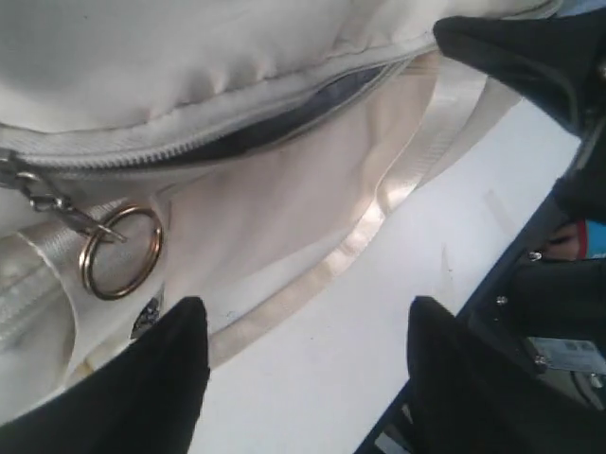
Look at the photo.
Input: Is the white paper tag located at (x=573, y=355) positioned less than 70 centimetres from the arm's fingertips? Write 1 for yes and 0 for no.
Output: 1
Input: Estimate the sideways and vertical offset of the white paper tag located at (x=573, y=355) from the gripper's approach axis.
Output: right 23.5 centimetres and down 19.4 centimetres
